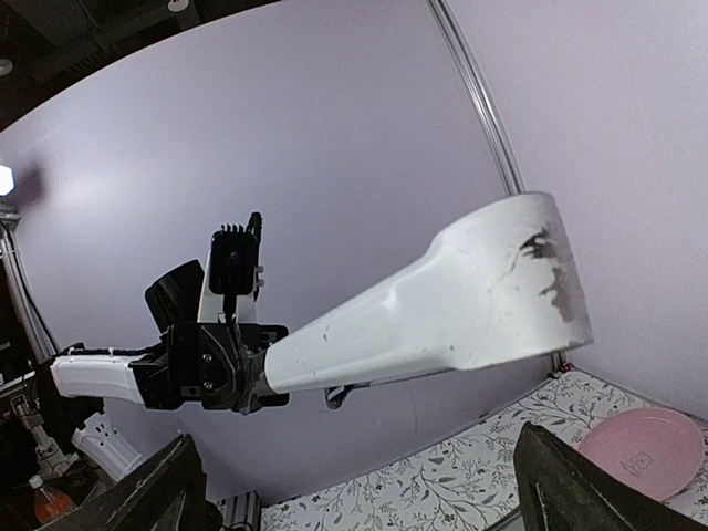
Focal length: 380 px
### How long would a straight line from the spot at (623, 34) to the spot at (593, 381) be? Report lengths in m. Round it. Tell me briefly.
Around 0.62m, point to point.

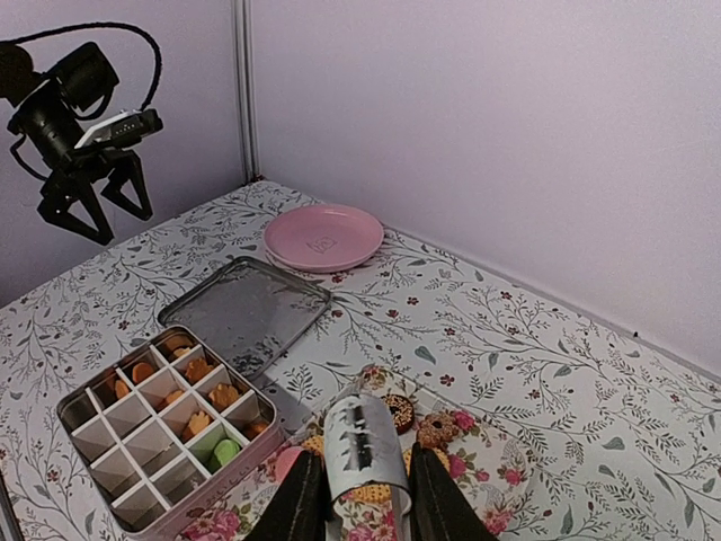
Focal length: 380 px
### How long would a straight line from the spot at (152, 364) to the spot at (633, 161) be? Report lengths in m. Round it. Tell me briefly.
Around 0.65m, point to point.

